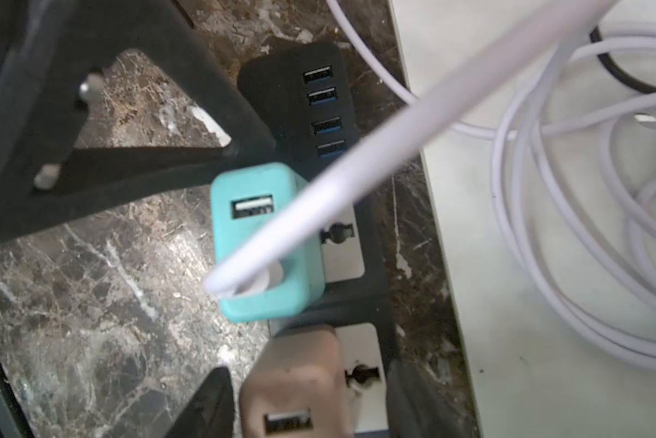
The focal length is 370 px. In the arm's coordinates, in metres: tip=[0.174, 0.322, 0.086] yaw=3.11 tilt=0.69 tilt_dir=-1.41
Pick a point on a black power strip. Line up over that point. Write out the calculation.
Black power strip: pixel (294, 85)
Spot straight below the gripper: (314, 385)
Gap right in the picture: about -0.015 m
Gap up in the picture: about 0.099 m
Picture right, in the arm's axes = (cos(yaw), sin(yaw)) = (cos(3.11), sin(3.11)) = (-1.000, 0.032)
Picture up, in the arm's axes = (-sin(yaw), cos(yaw)) = (-0.032, -1.000)
Move = gap right * picture right + gap up * picture up = -0.015 * (-1.000, 0.032) + 0.099 * (-0.032, -1.000) = (0.012, -0.099) m
Target = tip + move = (0.174, 0.322) + (0.012, -0.099) = (0.186, 0.223) m
Length of the move = sqrt(0.012^2 + (-0.099)^2) = 0.100 m
Lined up before moving (within 0.02 m)? 0.100 >= 0.02, so no
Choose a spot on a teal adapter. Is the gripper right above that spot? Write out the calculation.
Teal adapter: pixel (254, 192)
Spot straight below the gripper: (314, 385)
Gap right in the picture: about -0.018 m
Gap up in the picture: about 0.047 m
Picture right, in the arm's axes = (cos(yaw), sin(yaw)) = (cos(3.11), sin(3.11)) = (-1.000, 0.032)
Picture up, in the arm's axes = (-sin(yaw), cos(yaw)) = (-0.032, -1.000)
Move = gap right * picture right + gap up * picture up = -0.018 * (-1.000, 0.032) + 0.047 * (-0.032, -1.000) = (0.016, -0.048) m
Target = tip + move = (0.174, 0.322) + (0.016, -0.048) = (0.190, 0.274) m
Length of the move = sqrt(0.016^2 + (-0.048)^2) = 0.051 m
Lined up (within 0.02 m)? 0.051 >= 0.02, so no
